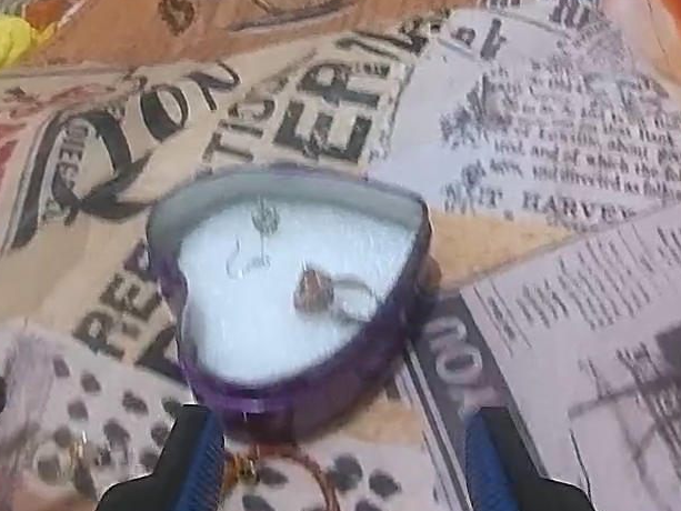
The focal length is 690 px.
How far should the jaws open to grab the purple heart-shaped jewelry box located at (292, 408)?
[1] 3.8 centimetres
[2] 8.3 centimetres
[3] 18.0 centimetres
2
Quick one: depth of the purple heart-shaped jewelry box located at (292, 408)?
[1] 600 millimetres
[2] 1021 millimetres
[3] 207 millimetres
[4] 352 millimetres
3
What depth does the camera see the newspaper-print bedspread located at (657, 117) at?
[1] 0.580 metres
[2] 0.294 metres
2
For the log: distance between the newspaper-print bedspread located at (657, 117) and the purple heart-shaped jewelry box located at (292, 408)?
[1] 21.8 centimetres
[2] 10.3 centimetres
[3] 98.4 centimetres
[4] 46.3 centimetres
1
